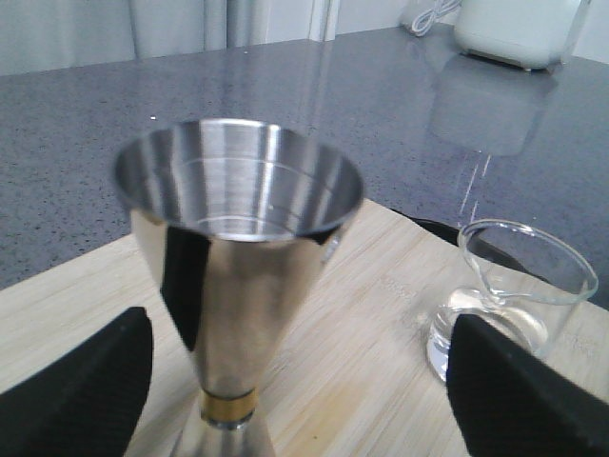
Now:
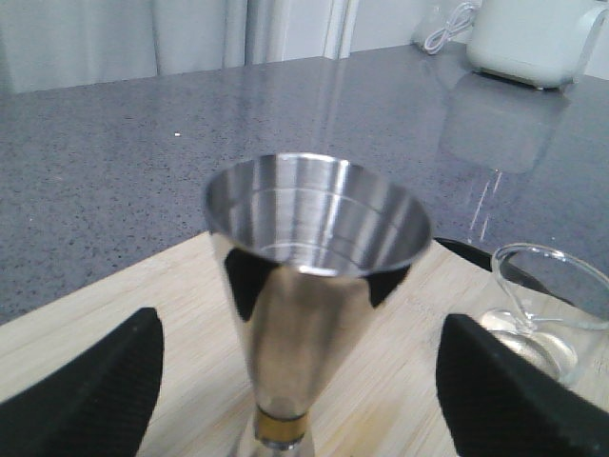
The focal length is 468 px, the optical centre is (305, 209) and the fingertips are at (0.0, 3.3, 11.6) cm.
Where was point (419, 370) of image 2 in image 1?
[389, 349]
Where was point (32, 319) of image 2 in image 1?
out of view
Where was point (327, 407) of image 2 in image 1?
[292, 389]
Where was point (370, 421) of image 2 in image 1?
[336, 401]
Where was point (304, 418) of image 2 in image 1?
[251, 396]
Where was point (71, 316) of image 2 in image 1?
[31, 300]
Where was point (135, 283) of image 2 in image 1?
[99, 266]
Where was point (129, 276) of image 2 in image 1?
[93, 259]
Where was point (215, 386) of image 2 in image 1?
[177, 369]
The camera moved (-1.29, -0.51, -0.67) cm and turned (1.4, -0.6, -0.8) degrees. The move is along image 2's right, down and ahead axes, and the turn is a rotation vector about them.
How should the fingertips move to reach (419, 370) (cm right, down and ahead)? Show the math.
Match in image 1: (389, 349)
Lens distortion: small
Without the rotation = (389, 349) rotated by (-1.4, 0.6, 0.8) degrees = (393, 363)
Disparity in x = 393 - 419 = -26 px
Pixels from centre = 393 - 305 = 88 px
Depth = (focal length × move right - pixels from centre × move ahead) / disparity = (468 × (-1.29) - 88 × (-0.67)) / (-26) = (-603.72 - (-58.96)) / (-26) = -544.76 / (-26) = 21.0 cm
Right of the camera = (x - centre x) × depth / focal length = (419 - 305) × 21.0 / 468 = 5.1 cm
Down from the camera = (y - centre y) × depth / focal length = (370 - 209) × 21.0 / 468 = 7.2 cm
Offset = (right, down, depth) - fingertips = (5.1, 7.2, 21.0) - (0.0, 3.3, 11.6) = (5.1, 3.9, 9.4) cm
Would the fingertips close on that exact spot? no
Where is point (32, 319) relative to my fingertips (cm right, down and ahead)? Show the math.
Match in image 1: out of view, so can't triangulate
Depth by eye ≈ 20.7 cm
Right of the camera ≈ -11.9 cm
Down from the camera ≈ 4.8 cm
Offset = (right, down, depth) - fingertips = (-11.9, 4.8, 20.7) - (0.0, 3.3, 11.6) = (-11.9, 1.5, 9.1) cm
Would the fingertips close on that exact spot? no
